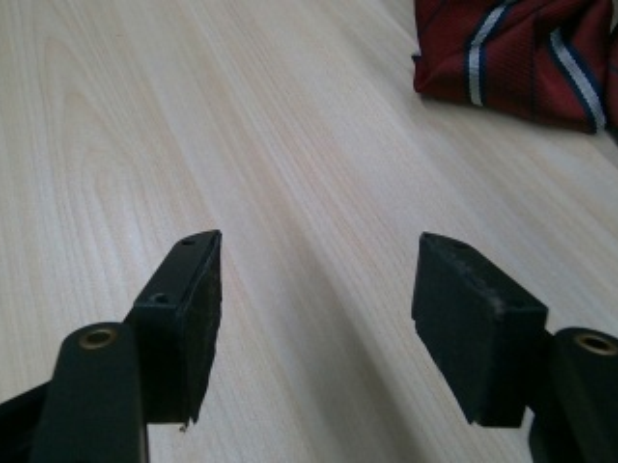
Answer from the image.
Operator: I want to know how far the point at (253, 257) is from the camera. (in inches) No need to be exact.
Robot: 6 inches from the camera.
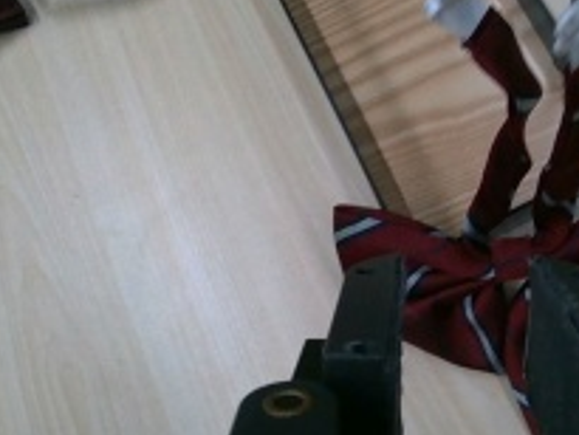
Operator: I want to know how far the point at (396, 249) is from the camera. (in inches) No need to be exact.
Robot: 9 inches from the camera.
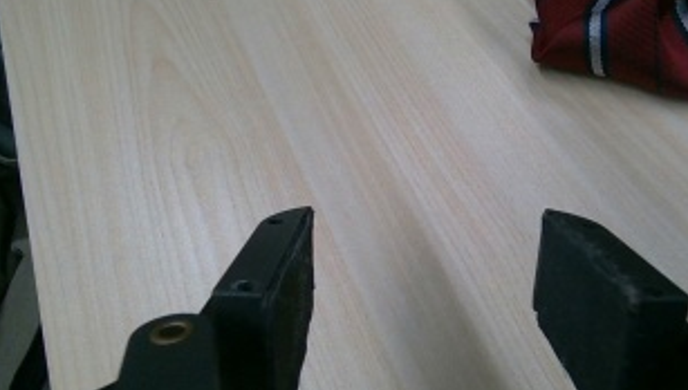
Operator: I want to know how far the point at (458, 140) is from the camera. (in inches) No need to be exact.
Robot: 7 inches from the camera.
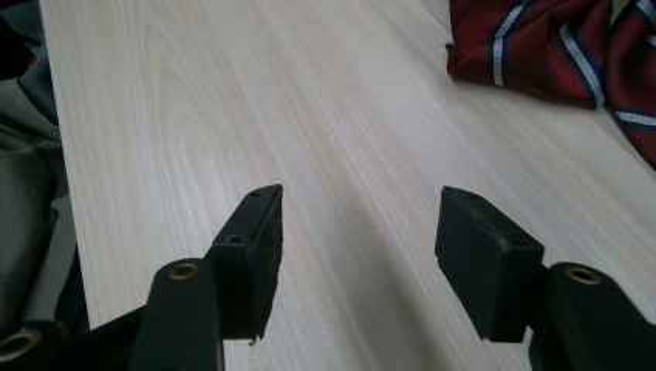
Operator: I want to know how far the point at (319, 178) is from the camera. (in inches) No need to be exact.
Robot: 6 inches from the camera.
